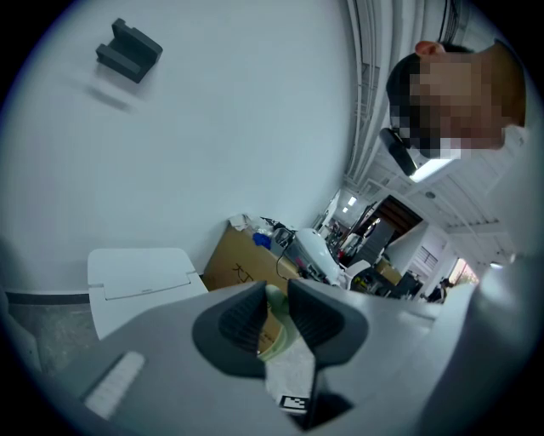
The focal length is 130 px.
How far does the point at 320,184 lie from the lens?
194.5 cm

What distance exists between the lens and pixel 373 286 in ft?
7.362

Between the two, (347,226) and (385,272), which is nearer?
(385,272)

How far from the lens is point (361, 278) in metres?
2.347

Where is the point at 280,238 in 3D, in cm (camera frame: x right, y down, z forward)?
(3.5, 13.4, 78.6)

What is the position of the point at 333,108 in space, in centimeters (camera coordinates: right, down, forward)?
(57.8, -106.5, 95.9)

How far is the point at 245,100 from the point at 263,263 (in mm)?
806

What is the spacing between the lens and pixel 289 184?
117.5 centimetres

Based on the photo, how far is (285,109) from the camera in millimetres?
611

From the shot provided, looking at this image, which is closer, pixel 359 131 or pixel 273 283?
pixel 273 283

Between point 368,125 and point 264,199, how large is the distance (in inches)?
76.86

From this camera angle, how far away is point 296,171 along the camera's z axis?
1.128 m

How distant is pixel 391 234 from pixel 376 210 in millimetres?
930

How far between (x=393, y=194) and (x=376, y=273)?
1.946 meters

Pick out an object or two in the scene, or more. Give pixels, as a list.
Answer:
- handle (284, 325)
- white cistern (139, 277)
- dark wall bracket (128, 49)

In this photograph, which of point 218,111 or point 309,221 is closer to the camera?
point 218,111

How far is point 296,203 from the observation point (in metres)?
1.592

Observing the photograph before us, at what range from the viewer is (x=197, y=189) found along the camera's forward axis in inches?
20.81
